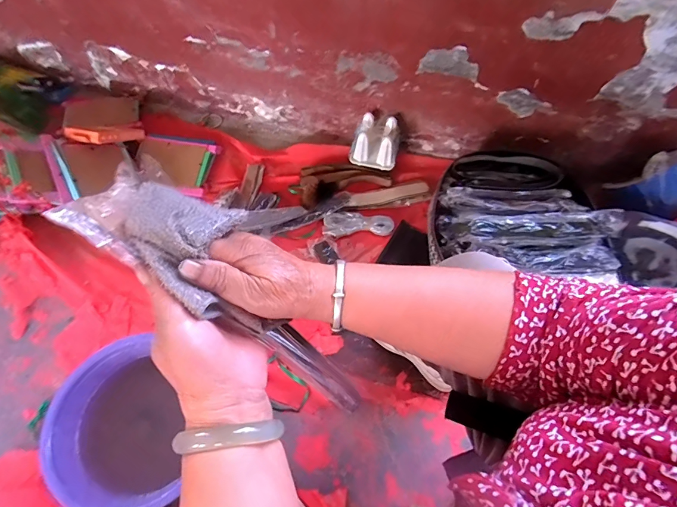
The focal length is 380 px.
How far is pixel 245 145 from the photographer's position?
107.0cm

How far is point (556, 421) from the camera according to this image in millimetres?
261

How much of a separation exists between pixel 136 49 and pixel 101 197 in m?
0.986

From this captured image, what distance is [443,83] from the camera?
892 millimetres

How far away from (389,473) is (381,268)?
0.573m

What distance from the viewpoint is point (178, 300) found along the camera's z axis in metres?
0.258

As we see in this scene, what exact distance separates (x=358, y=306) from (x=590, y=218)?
657mm

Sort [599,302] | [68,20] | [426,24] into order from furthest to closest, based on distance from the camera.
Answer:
[68,20], [426,24], [599,302]

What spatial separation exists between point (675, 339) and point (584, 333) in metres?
0.055

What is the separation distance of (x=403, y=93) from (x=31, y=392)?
1075mm

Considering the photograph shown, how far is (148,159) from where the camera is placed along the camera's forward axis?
0.973m

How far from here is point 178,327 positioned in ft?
0.823

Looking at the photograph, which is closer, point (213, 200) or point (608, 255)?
point (608, 255)

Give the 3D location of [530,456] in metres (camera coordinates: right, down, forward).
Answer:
(0.130, 0.137, 0.254)

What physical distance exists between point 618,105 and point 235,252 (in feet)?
3.195

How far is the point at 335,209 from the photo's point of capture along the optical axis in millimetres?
958

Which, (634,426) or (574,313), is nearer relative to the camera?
(634,426)

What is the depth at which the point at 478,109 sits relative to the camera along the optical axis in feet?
3.073

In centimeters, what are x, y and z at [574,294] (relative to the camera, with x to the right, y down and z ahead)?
(18.1, 3.2, 28.8)

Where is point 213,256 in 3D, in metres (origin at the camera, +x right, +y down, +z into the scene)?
(-0.092, 0.002, 0.275)

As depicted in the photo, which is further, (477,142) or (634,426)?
(477,142)

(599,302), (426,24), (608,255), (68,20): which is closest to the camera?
(599,302)

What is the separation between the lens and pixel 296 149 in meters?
1.034
